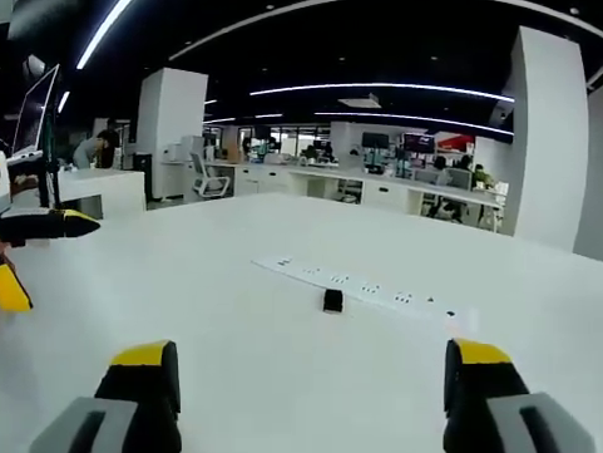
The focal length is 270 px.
distance from camera to the power strip near (362, 284)? Roughly is fine.
approx. 34 cm

does the buckle near (334, 300) sit further than 10 cm away from the lens
(yes/no)
yes

Pixel (426, 276) is it farther from camera than the table near (287, 434)? (yes/no)
yes

Tell me the distance from the camera to pixel (108, 289). Roughly is fine.
approx. 26 cm

how far is it the power strip near (362, 284) to the buckle near (334, 300)
Roughly is fine.
approx. 7 cm

Figure out whether pixel (436, 64) or pixel (293, 319) is nearer the camera.
pixel (293, 319)

